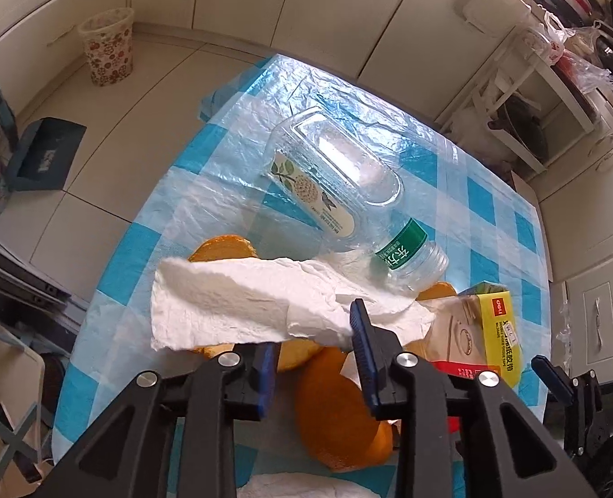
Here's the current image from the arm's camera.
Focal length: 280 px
Give me the depth of the surface at (443, 28). Roughly is fine. Don't use digits.
=> twenty-four inches
Give me the depth of the surface at (116, 132). Roughly is fine. Don't use digits.
=> twenty-five inches
Give me the depth of the surface at (144, 349). Roughly is fine. Don't use digits.
=> six inches
